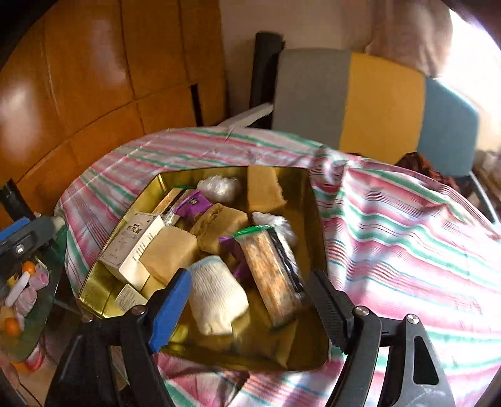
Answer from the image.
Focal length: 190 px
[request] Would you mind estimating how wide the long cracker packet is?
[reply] 5 cm
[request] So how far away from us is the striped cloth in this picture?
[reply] 22 cm
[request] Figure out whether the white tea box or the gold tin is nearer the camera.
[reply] the white tea box
